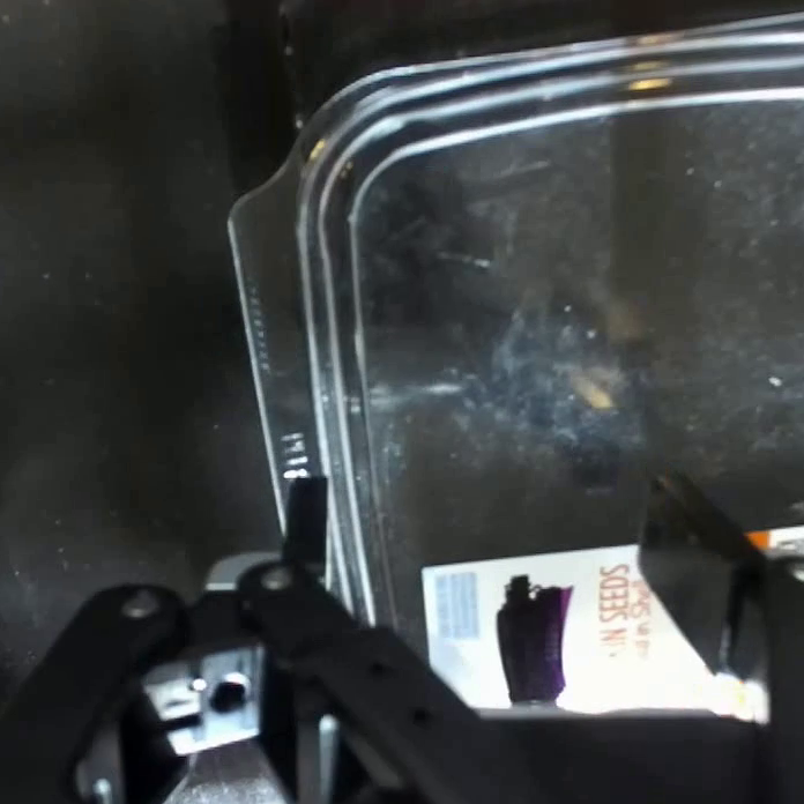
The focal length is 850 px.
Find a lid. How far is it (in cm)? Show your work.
Pixel: (607, 232)
Endpoints: (586, 46), (636, 532)
Apparent span = √((636 − 586)² + (532 − 46)²) = 489 px
Actual span ≈ 10.3 cm
Depth = focal length × actual span / apparent span = 850 × 10.3 / 489 = 17.9 cm
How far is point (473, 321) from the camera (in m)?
0.17
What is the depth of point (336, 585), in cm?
19.3
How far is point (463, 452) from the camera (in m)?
0.18
